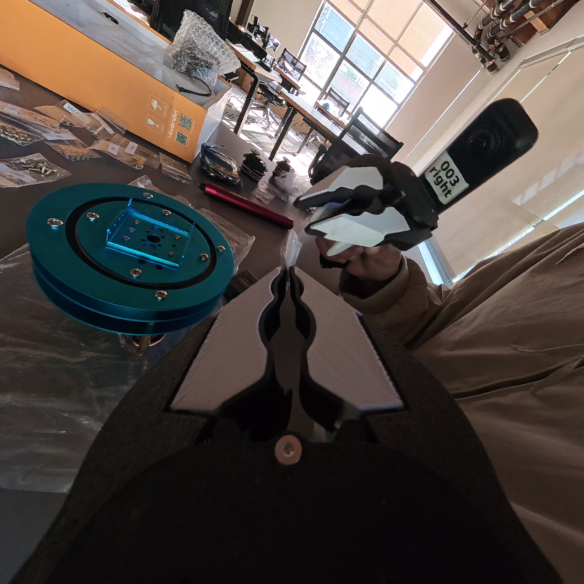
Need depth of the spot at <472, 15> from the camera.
401.1 cm

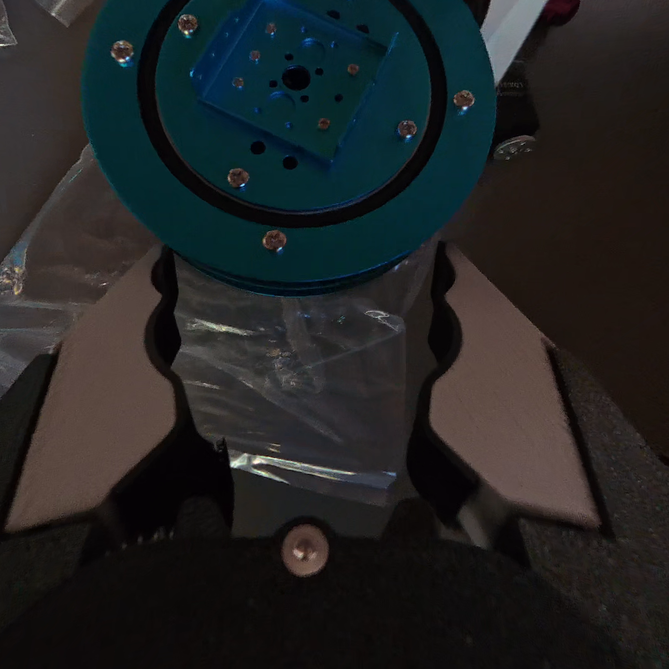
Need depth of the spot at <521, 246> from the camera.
21.1 cm

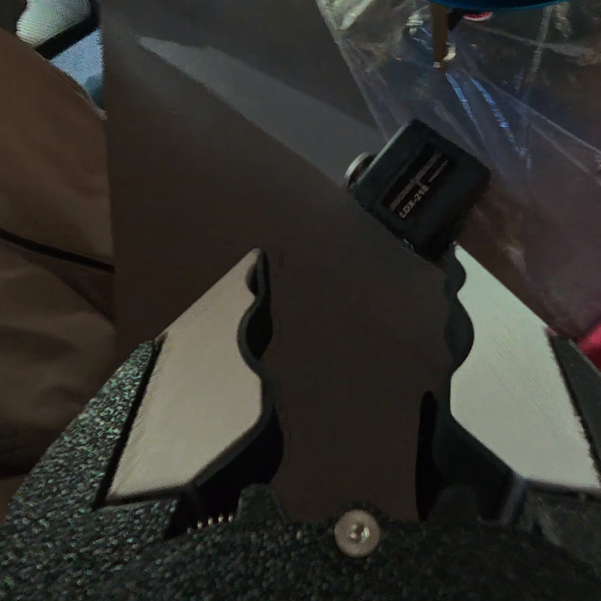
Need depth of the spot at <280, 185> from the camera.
18.8 cm

